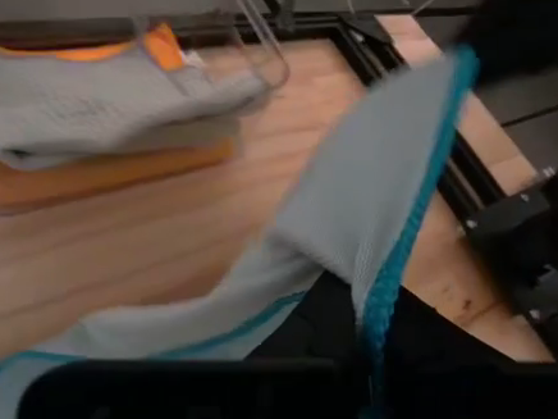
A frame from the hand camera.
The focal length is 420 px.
farther from camera (point [81, 314] vs point [179, 224]) ... point [179, 224]
depth order point [353, 7] vs point [467, 162] - farther ... point [353, 7]
depth to point [165, 182] ... 37 cm
point [493, 74] camera distance ... 12 cm
point [87, 258] z-depth ... 32 cm
d(point [81, 314], point [179, 224]) ... 10 cm
